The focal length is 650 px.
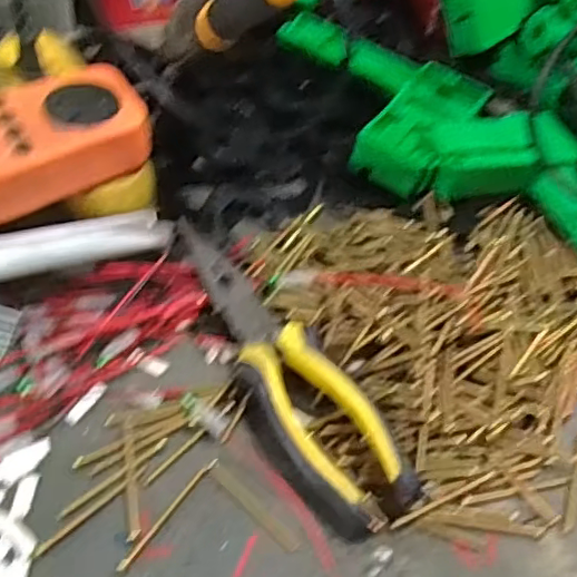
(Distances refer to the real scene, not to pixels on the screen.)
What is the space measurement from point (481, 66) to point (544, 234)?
19.5 centimetres

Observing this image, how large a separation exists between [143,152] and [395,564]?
9.80 inches

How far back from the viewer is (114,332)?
0.334 m

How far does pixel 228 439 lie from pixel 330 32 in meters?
0.310

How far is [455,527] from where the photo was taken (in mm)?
294

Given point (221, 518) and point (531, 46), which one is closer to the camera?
point (221, 518)

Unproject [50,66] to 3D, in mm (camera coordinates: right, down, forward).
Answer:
(-156, -146, 423)

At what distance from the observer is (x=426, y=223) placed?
1.265ft

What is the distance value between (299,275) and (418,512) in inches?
5.31

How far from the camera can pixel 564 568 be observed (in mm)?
291

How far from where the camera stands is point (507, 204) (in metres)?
0.433

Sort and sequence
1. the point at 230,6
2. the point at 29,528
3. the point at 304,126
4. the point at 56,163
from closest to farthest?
the point at 29,528 → the point at 56,163 → the point at 230,6 → the point at 304,126

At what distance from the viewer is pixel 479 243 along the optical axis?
1.304 feet

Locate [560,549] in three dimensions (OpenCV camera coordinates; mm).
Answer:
(122, 118, 295)

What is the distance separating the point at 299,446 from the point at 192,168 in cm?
20.5

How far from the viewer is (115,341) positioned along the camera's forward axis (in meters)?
0.331

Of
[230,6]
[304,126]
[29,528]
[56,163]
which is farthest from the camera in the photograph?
[304,126]

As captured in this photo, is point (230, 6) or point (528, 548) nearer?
point (528, 548)

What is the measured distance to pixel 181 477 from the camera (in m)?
0.302

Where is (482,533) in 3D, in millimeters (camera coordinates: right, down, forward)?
(87, 110, 292)

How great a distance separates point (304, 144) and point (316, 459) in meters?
0.238

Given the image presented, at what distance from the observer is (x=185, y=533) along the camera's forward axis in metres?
0.288

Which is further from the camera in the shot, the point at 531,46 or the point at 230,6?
the point at 531,46
